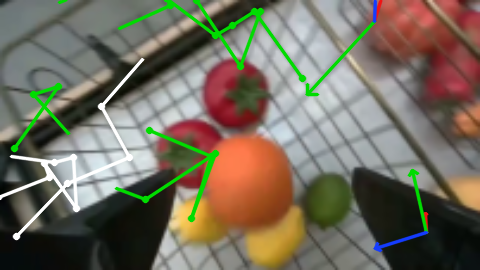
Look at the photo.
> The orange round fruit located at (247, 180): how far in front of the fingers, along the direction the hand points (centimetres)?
Ignoring sideways offset, the orange round fruit located at (247, 180) is ahead of the fingertips along the gripper's pointing direction by 5.8 cm.
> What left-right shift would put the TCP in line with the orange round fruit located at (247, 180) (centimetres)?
For the fingers to line up with the orange round fruit located at (247, 180), the hand should shift 0.6 cm to the left.
